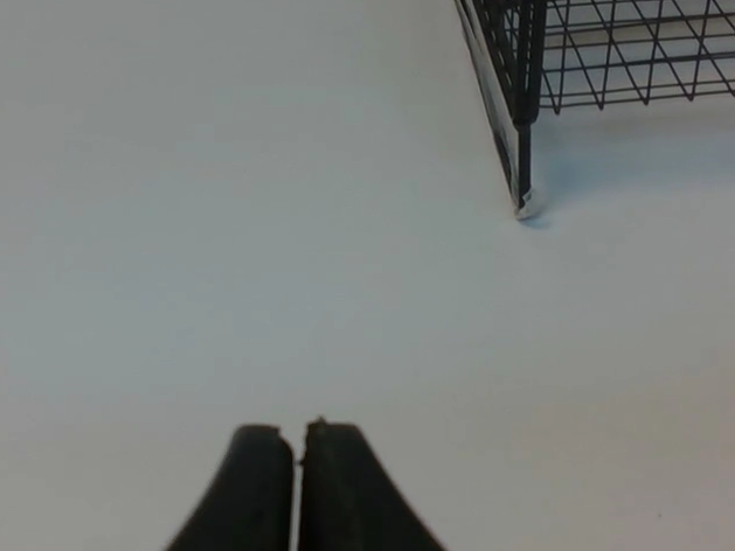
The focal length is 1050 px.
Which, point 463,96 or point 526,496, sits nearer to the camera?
point 526,496

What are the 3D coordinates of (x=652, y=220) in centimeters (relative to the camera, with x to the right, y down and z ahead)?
(9.3, -1.8, 35.7)

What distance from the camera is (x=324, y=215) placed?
0.366m

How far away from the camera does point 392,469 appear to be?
29.0 cm

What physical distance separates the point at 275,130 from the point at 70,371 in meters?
0.132

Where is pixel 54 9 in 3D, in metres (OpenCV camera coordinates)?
(-0.145, -0.123, 0.475)

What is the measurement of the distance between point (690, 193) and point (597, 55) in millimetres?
80

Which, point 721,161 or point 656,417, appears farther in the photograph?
point 721,161

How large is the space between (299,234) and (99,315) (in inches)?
2.87

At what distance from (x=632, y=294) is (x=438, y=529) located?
104 mm

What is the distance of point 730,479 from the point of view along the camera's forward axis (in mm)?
285

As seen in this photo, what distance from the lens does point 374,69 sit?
1.402 ft

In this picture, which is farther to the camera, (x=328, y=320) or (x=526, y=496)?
(x=328, y=320)

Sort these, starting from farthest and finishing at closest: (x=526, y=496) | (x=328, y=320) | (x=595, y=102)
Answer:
(x=595, y=102) > (x=328, y=320) > (x=526, y=496)

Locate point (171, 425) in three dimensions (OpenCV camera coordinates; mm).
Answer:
(-57, 44, 303)

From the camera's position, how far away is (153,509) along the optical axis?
0.931 ft

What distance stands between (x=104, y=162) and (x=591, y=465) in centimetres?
21.1

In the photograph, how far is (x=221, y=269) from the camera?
34.8cm

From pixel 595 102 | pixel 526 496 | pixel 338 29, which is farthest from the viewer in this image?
pixel 338 29

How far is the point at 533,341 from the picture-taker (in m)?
0.321

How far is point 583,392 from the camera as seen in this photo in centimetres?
30.7

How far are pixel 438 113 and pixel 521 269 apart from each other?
8.9cm

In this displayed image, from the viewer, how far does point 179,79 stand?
42.9 cm
